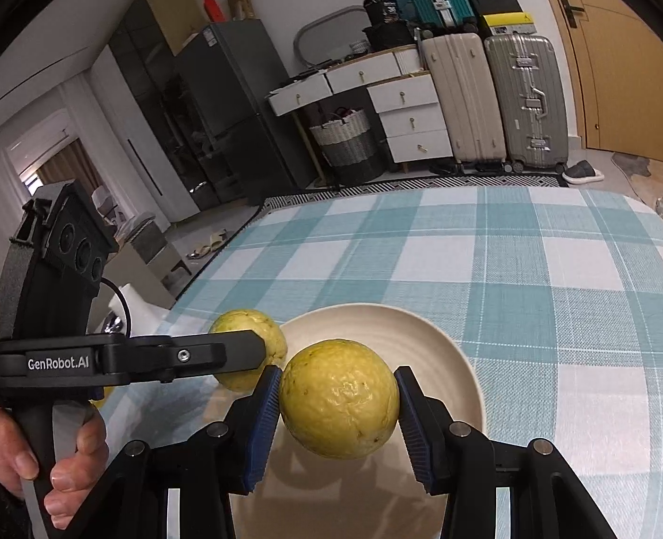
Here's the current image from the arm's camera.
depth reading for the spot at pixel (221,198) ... 2.92 m.
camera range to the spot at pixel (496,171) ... 1.40 m.
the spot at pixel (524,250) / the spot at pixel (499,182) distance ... 1.37 m.
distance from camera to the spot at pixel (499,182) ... 1.33 m.
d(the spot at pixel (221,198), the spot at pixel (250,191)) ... 0.63 m.
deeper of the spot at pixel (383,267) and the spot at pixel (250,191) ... The spot at pixel (250,191).
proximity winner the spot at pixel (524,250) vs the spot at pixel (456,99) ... The spot at pixel (524,250).
